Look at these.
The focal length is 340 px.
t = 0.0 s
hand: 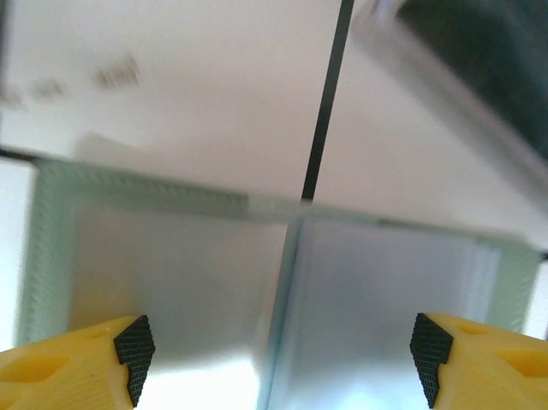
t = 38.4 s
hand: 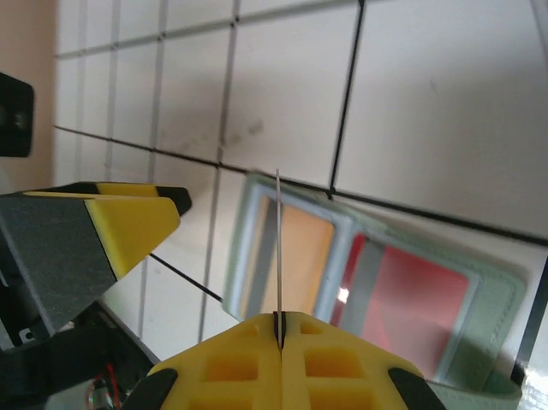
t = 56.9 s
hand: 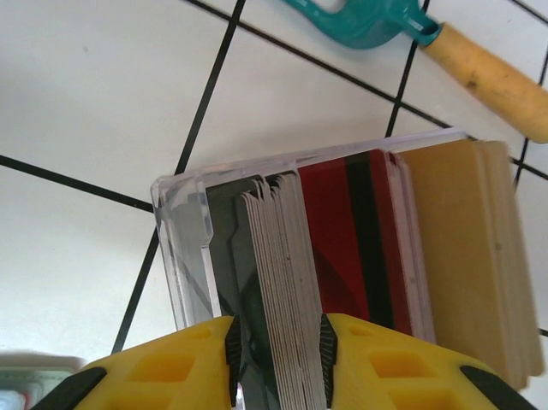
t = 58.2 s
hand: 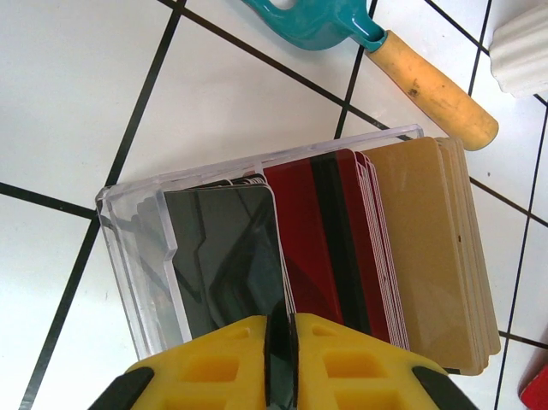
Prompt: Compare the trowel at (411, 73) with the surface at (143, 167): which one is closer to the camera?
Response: the surface at (143, 167)

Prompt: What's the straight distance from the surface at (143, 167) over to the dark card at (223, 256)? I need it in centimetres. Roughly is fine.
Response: ~7 centimetres

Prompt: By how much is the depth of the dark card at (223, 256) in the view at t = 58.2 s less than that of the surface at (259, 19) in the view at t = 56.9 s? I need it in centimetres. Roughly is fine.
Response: 7 centimetres

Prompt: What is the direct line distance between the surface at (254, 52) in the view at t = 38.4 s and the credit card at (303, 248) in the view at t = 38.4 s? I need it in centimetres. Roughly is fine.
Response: ~13 centimetres

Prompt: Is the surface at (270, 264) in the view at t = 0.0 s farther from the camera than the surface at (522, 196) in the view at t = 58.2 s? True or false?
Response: false

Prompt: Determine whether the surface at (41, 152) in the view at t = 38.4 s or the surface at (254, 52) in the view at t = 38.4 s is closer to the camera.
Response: the surface at (254, 52) in the view at t = 38.4 s

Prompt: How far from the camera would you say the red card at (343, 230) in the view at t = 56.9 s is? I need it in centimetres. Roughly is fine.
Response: ~12 centimetres

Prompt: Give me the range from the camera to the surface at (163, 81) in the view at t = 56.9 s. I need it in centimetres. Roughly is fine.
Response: ~16 centimetres

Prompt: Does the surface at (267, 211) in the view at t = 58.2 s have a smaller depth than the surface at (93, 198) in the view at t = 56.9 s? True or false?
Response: true

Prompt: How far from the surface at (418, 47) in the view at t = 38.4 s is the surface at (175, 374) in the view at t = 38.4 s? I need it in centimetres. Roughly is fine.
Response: ~16 centimetres

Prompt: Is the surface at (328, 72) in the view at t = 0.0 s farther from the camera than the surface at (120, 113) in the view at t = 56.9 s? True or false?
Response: false

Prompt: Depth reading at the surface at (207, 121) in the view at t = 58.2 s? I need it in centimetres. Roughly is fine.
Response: ~16 centimetres

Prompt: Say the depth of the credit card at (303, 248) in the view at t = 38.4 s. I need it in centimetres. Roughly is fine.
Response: ~19 centimetres

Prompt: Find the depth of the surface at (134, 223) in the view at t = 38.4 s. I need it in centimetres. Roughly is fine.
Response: ~15 centimetres

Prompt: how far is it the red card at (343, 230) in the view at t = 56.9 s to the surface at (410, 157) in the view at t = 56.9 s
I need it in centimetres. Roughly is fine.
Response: ~4 centimetres

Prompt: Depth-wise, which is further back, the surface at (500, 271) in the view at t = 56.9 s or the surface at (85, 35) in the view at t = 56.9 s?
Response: the surface at (85, 35) in the view at t = 56.9 s

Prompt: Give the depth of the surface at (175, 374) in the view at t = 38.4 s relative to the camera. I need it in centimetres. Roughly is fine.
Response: ~6 centimetres

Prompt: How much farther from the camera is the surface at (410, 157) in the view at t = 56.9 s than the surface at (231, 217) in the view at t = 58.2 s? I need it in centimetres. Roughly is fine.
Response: 2 centimetres

